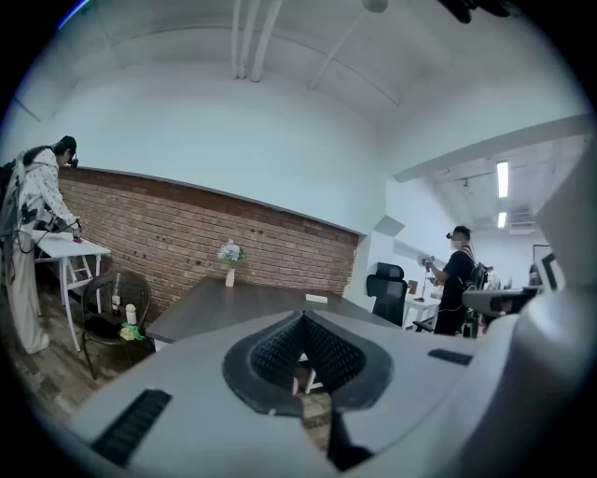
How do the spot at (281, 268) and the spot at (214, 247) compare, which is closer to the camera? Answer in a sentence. The spot at (214, 247) is closest.
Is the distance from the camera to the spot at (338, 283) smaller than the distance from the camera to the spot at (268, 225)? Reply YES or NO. NO
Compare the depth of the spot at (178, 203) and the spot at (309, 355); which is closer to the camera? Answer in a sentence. The closer one is the spot at (309, 355).
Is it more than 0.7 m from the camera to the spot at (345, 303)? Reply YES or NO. YES
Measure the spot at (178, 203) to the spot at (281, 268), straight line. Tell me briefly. Close to 1.043 m.
